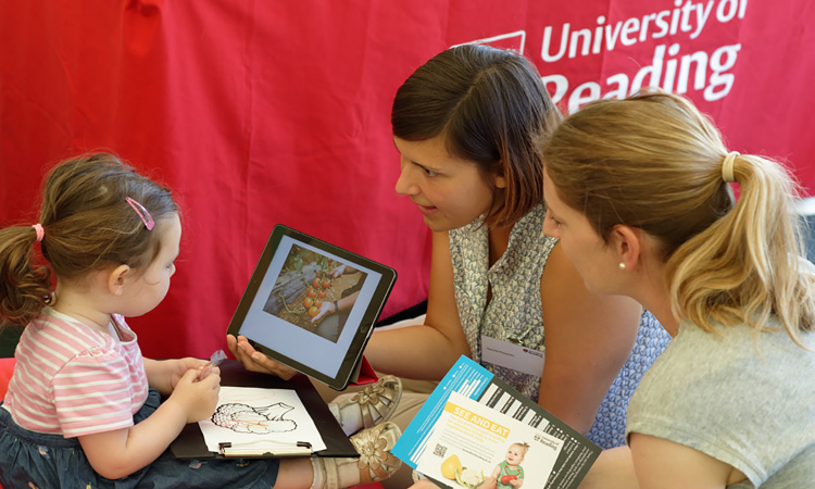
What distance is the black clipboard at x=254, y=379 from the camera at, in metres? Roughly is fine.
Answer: approx. 1.66 metres
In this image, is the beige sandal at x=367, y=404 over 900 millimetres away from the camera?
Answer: yes
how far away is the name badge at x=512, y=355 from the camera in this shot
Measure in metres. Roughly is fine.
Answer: approx. 1.67 metres
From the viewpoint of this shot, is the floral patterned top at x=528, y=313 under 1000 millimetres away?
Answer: no
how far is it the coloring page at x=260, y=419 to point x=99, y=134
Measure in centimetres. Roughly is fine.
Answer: approx. 60 centimetres
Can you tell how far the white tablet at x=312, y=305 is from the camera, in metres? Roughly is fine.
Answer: approx. 1.63 metres
